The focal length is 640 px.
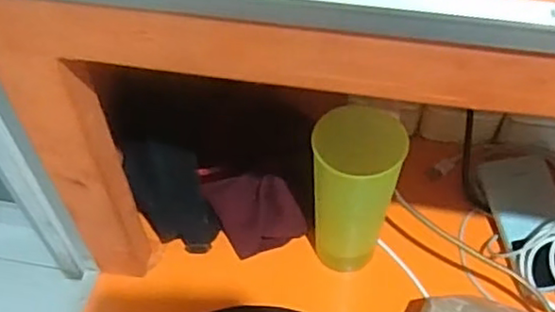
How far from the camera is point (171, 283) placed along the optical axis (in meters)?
0.598

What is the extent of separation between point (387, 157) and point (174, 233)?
218mm

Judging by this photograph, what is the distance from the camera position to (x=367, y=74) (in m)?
0.353

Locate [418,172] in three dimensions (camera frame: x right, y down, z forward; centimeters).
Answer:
(15.0, 2.0, 69.0)

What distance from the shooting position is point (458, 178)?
2.220ft

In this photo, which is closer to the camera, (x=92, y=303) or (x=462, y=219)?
(x=92, y=303)

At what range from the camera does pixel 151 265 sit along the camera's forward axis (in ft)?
2.035

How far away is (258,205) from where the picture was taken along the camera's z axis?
61.2 cm

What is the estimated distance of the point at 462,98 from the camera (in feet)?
1.136

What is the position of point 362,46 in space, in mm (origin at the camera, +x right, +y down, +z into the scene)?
(45, -57, 347)

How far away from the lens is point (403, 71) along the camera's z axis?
0.346 metres

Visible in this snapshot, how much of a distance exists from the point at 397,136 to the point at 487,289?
0.674 feet

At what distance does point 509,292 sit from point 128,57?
42.4 cm

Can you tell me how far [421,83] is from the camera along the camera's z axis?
34.7cm

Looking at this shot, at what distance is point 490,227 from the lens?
642 mm

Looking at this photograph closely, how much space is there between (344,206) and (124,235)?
19.8 centimetres

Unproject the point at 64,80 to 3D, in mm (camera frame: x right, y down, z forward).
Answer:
(-134, -46, 401)

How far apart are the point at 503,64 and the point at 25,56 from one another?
26.9 cm

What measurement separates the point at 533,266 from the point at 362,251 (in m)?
0.155
